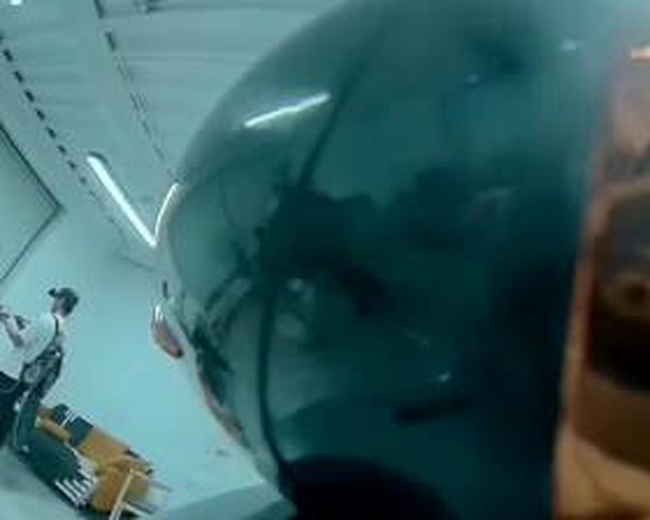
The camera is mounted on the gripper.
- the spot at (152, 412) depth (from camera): 3.60 meters
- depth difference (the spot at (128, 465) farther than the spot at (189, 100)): 0.51 meters
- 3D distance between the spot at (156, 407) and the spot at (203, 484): 1.11 meters
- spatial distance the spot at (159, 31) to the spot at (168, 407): 3.39 meters
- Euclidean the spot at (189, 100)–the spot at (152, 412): 3.09 meters
